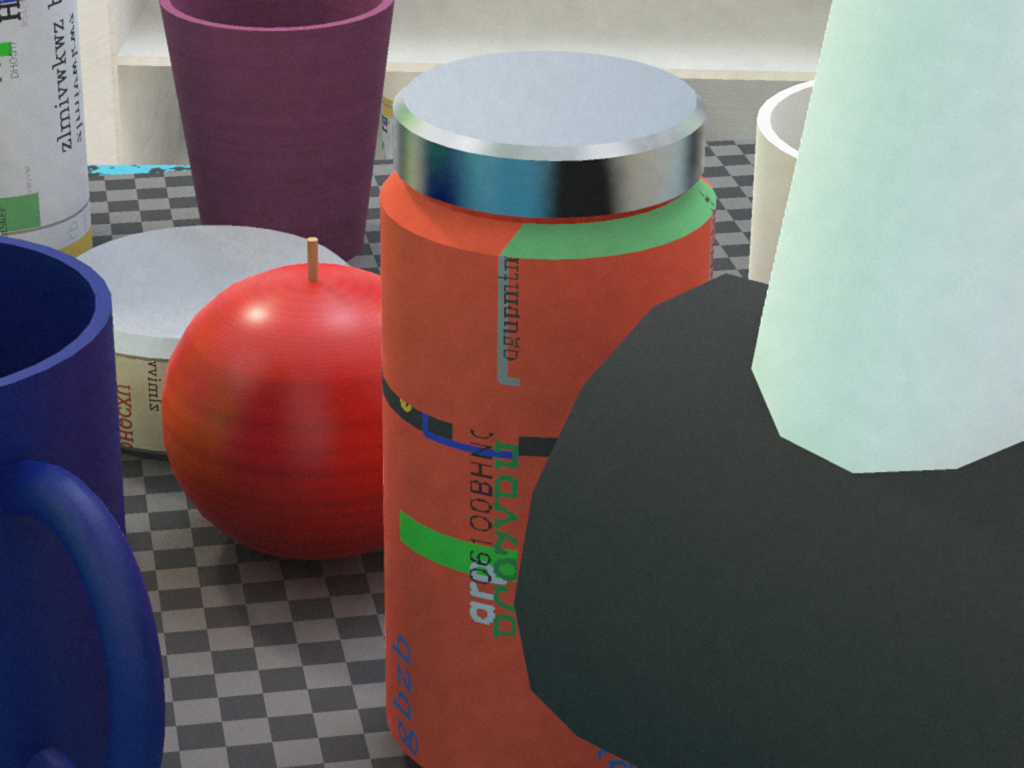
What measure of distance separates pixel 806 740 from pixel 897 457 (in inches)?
1.69

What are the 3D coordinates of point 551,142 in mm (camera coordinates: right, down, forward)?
(7, -44, 460)

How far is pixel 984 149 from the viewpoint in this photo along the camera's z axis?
356 millimetres

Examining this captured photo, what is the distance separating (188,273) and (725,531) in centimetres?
32.9

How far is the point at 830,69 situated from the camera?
1.234 feet

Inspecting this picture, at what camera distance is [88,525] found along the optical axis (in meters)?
0.439

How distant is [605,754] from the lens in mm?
511

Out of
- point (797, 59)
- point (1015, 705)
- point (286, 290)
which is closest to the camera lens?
point (1015, 705)

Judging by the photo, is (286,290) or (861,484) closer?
(861,484)

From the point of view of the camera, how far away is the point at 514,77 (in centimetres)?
49.3

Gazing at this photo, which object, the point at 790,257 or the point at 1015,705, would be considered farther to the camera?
the point at 790,257

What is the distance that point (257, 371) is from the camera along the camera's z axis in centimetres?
57.5

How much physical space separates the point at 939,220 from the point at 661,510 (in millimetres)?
61

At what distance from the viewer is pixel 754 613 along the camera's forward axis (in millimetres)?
372

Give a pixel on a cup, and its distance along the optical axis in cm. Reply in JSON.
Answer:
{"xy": [281, 111], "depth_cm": 74.1}

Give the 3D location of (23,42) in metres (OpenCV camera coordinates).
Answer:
(-0.132, -0.092, 0.687)

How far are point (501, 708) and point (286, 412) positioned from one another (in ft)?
0.331

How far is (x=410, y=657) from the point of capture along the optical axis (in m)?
0.514
